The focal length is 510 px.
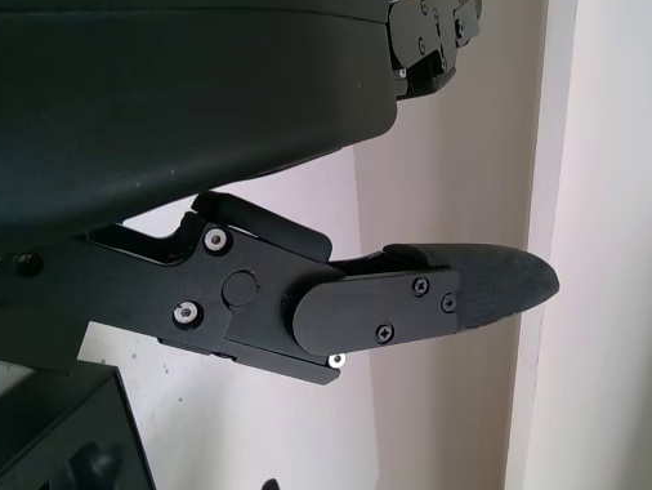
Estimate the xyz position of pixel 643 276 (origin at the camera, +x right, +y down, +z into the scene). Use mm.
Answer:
(350, 35, 536)

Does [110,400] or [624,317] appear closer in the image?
[110,400]

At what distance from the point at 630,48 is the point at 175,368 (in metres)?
0.47

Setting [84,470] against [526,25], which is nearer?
[84,470]

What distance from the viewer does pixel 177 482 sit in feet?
1.11

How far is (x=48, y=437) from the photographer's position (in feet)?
0.64

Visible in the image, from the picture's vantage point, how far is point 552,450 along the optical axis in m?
0.69

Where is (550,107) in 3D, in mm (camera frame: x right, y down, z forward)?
(198, -121, 431)

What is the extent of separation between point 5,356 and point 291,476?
0.42m

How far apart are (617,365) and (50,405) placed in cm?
61.4

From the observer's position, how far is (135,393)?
293mm

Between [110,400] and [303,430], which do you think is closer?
[110,400]

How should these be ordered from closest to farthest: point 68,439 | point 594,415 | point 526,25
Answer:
point 68,439 → point 526,25 → point 594,415

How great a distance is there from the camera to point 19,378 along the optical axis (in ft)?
0.74

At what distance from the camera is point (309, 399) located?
0.56 m

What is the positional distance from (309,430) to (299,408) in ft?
0.16

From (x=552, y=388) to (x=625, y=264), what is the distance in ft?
0.65

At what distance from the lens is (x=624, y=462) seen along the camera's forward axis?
0.67 meters

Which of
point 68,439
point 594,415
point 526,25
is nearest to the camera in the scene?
point 68,439

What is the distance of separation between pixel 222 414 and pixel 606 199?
0.43m

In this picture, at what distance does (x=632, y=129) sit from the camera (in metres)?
0.47

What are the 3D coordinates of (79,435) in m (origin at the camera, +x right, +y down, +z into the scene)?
(-0.099, 0.076, 0.208)

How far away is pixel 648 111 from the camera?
0.46 meters
